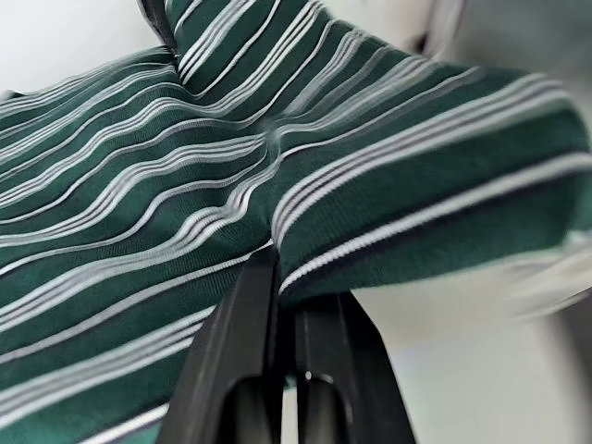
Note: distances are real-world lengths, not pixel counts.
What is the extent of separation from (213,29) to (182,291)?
146 mm

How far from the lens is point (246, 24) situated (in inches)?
5.92

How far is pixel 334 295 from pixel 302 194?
0.028 metres

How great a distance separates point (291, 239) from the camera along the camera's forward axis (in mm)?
70

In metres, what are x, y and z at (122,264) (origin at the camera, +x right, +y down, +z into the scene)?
(-0.062, 0.010, 0.100)

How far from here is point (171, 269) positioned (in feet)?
0.317

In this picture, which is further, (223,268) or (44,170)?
(44,170)

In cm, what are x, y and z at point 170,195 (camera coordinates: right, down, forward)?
(-5.1, -1.7, 11.2)

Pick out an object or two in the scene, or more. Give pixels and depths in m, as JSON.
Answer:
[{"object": "striped cloth", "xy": [232, 167], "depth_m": 0.119}]

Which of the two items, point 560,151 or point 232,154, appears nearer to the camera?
point 560,151

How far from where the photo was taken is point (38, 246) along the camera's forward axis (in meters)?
0.111

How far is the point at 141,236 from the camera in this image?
10.5 centimetres

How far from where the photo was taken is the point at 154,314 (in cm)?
8.8

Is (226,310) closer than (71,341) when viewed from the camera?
Yes

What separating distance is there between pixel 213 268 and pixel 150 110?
104 millimetres

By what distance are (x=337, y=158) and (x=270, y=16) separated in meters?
0.120

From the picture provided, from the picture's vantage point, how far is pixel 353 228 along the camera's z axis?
0.212 feet

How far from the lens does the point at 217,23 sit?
0.152 metres
